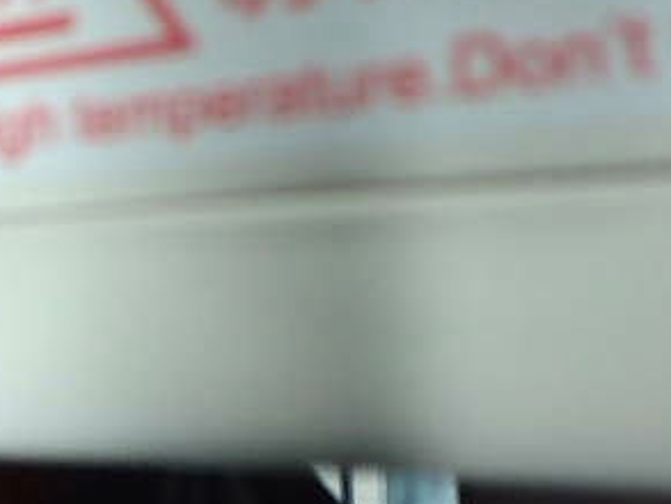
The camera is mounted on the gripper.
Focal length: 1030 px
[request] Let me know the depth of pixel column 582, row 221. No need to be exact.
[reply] 6 centimetres.
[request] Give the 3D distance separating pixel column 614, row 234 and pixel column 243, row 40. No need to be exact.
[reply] 3 centimetres.
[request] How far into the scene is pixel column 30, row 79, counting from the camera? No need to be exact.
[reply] 7 centimetres.
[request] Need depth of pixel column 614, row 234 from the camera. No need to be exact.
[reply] 6 centimetres.
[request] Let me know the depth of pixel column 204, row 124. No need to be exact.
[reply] 7 centimetres.
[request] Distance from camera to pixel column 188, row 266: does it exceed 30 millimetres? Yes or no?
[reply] Yes.
